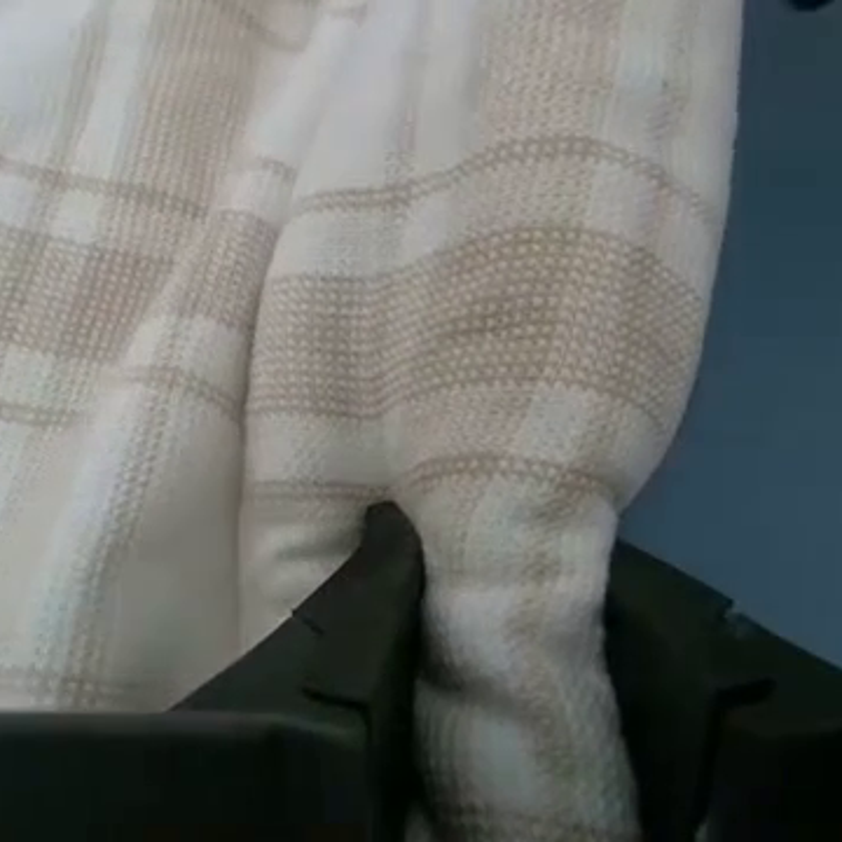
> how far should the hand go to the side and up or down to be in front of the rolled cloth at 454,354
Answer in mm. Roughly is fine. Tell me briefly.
5 millimeters to the left and 33 millimeters up.
